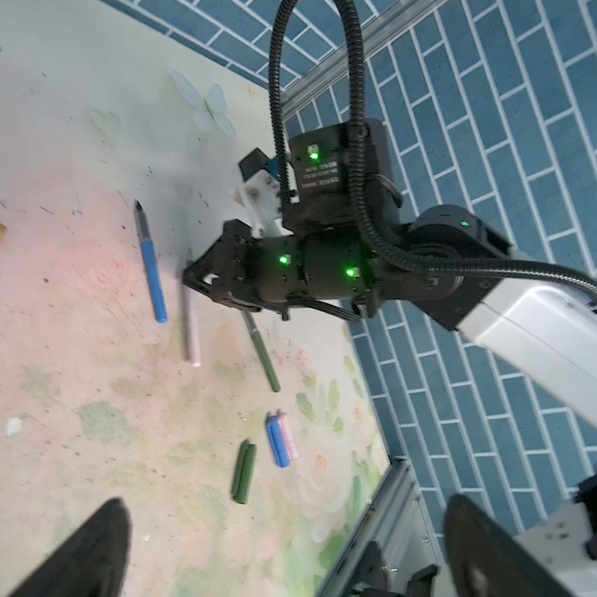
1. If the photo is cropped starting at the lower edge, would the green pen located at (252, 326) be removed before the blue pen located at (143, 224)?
yes
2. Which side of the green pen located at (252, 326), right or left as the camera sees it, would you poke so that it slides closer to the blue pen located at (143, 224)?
right
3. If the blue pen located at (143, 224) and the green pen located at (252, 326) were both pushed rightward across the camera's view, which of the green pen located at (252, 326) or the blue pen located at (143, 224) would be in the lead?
the green pen
